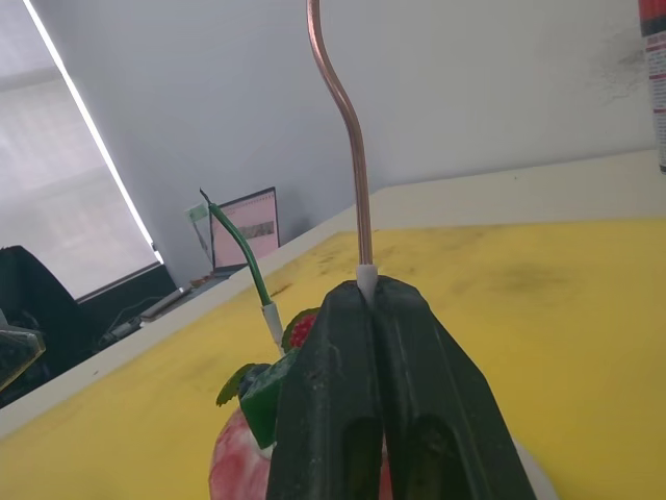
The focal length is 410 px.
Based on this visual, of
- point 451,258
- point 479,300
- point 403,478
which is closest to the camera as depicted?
point 403,478

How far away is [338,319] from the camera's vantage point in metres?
0.074

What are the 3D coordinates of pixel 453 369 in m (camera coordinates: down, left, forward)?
(0.019, -0.019, 0.065)

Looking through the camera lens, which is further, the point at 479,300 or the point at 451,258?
the point at 451,258

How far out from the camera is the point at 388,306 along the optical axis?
7.8 centimetres

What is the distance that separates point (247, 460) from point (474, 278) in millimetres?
242

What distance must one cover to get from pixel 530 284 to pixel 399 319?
23.3 cm

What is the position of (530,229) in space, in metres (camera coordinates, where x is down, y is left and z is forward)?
(-0.020, -0.175, 0.359)

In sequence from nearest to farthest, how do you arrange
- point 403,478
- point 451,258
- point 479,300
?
point 403,478, point 479,300, point 451,258

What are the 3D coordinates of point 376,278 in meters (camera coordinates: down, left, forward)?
(0.006, -0.009, 0.092)

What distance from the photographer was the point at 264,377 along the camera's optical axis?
4.22 inches

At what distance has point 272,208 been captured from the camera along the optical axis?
41.89 inches

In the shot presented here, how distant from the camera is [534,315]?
0.789 ft

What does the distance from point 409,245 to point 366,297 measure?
1.148ft

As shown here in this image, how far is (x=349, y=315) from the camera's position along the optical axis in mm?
75

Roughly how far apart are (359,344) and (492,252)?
304 mm

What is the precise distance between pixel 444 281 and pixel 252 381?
239 mm

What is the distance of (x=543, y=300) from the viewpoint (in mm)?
251

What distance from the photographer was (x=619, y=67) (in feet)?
1.558

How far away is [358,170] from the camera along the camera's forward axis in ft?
0.319
